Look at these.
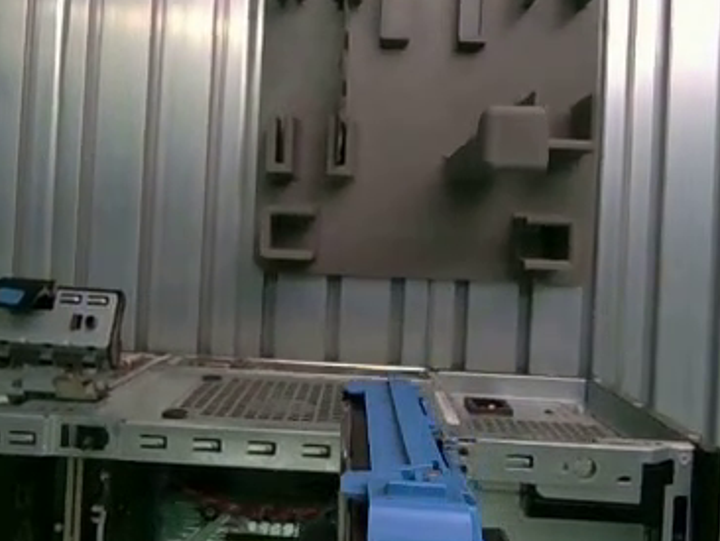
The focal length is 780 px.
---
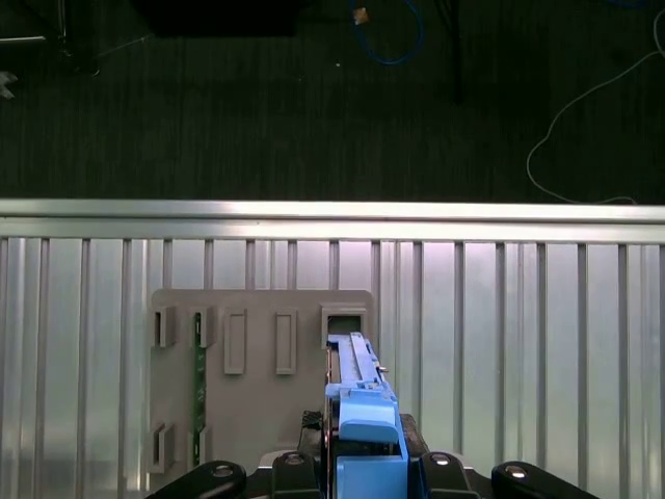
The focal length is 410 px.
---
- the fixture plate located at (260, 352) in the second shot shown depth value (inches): 14.9
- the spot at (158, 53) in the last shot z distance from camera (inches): 48.2
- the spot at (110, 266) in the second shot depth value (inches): 15.3
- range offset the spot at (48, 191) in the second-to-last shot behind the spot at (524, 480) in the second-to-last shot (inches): 6.6
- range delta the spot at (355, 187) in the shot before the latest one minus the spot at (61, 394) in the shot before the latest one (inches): 4.5
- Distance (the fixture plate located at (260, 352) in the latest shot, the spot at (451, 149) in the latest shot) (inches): 40.7
